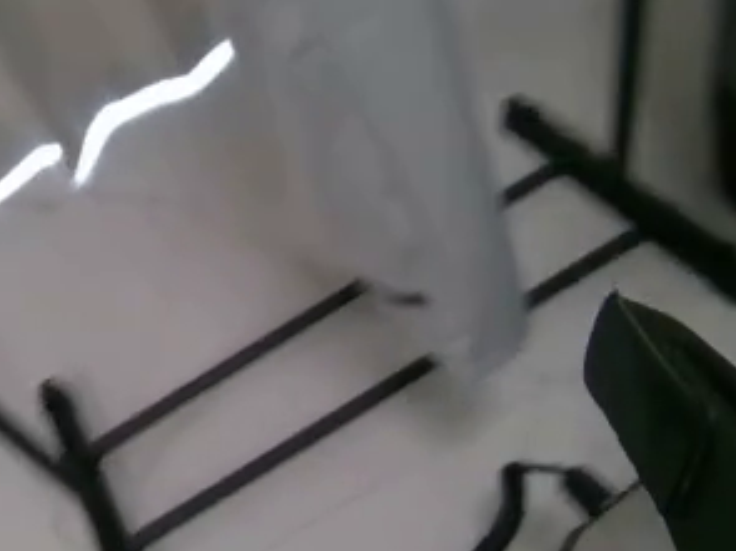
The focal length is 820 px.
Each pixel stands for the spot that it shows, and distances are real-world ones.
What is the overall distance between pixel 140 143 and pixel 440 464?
738 mm

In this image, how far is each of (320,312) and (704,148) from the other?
0.493 metres

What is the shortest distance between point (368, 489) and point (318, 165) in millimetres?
448

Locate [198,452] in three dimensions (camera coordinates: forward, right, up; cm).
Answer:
(92.6, -19.8, -20.8)

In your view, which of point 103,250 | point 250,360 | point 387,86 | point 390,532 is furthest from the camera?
point 103,250

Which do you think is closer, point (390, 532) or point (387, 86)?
point (387, 86)

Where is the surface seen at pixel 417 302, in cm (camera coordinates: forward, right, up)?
(60.9, 3.4, -2.1)

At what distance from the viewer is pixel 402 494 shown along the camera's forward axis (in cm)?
85.4

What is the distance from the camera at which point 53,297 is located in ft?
3.683

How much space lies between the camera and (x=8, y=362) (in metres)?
1.064

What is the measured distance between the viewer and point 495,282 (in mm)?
599

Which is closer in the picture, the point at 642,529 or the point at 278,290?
the point at 642,529

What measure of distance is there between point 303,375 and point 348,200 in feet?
1.498

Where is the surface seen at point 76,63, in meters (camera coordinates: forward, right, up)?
(1.253, -0.459, 0.337)

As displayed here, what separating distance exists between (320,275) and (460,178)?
54.4 centimetres

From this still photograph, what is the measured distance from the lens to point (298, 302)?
1036 mm

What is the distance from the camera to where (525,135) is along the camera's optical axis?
43.82 inches

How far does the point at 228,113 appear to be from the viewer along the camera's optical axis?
1.291 metres

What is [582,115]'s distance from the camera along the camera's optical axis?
3.761 ft

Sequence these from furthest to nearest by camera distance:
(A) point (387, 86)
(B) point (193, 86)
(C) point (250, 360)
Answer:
(B) point (193, 86) > (C) point (250, 360) > (A) point (387, 86)

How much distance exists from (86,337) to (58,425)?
6.16 inches

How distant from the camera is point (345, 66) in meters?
0.471

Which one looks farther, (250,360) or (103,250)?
(103,250)
